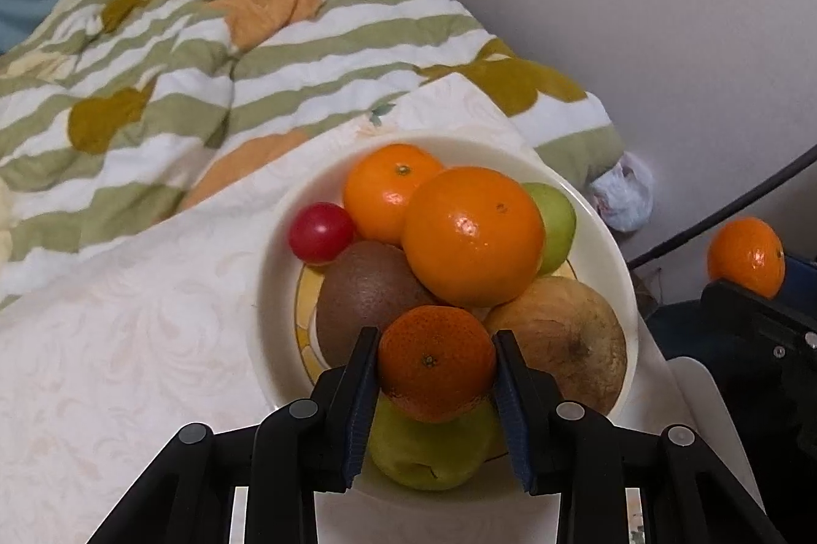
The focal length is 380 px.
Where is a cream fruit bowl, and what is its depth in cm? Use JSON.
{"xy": [601, 236], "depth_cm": 20.7}
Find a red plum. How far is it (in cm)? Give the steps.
Location: (320, 231)
Edge pixels: (294, 254), (345, 210)
Span in the image = √((345 − 294)² + (254 − 210)²) = 67 px
True span ≈ 3.2 cm
Depth = focal length × true span / span in the image = 380 × 3.2 / 67 = 18.1 cm
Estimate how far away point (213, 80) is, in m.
0.447
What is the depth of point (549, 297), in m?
0.145
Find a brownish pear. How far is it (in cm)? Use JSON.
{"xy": [570, 340], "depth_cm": 13.4}
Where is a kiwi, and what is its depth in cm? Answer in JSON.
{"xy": [363, 297], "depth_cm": 15.0}
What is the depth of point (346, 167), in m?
0.194
